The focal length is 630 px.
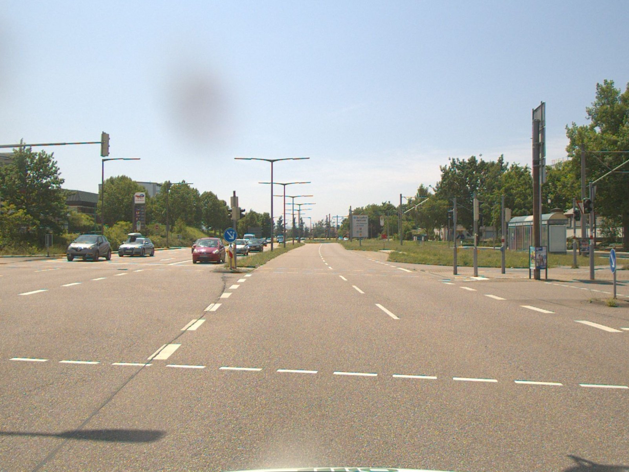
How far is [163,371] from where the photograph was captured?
7376mm

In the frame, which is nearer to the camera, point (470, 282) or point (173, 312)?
point (173, 312)

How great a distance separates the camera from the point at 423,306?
14761 millimetres

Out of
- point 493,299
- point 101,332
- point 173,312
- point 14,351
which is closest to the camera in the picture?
point 14,351

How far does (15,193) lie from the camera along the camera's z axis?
57.2 meters

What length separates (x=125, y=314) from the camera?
12901 millimetres

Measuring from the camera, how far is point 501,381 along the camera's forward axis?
697cm

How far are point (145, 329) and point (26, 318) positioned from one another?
8.91ft

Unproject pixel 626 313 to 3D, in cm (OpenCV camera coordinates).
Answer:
(667, 158, 1360)

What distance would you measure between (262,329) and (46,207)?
171 feet

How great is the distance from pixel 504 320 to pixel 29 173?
179 ft

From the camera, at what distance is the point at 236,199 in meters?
32.2

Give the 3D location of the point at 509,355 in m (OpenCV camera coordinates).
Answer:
(2.64, 1.54, 8.61)

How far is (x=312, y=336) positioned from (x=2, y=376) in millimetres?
4607

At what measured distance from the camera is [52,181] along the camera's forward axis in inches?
2291

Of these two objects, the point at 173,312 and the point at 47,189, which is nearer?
the point at 173,312

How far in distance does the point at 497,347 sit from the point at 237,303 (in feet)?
25.3

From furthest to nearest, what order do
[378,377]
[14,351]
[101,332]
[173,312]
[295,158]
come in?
[295,158] → [173,312] → [101,332] → [14,351] → [378,377]

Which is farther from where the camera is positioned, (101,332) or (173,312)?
(173,312)

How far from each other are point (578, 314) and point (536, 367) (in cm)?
652

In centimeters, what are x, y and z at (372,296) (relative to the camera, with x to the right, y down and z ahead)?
(159, 158, 1743)

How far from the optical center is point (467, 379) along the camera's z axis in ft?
23.6

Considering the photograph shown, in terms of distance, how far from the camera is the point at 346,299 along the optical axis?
16.5 m
